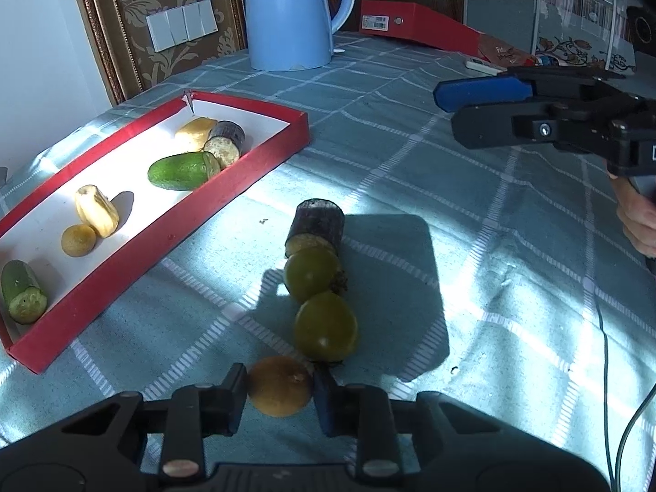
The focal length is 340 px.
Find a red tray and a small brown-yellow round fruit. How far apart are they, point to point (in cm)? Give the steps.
Red tray: pixel (119, 291), depth ≈ 21.6 cm
Small brown-yellow round fruit: pixel (279, 392), depth ≈ 13.7 cm
Offset in the image plane ≈ 11.8 cm
Depth offset = 21.6 - 13.7 = 7.9 cm
Distance = sqrt(offset in the image plane^2 + depth offset^2) = sqrt(11.8^2 + 7.9^2) = 14.2 cm
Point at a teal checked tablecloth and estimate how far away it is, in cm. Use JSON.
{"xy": [452, 190], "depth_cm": 25.8}
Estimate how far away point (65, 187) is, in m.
0.303
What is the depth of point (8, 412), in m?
0.167
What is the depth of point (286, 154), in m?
0.295
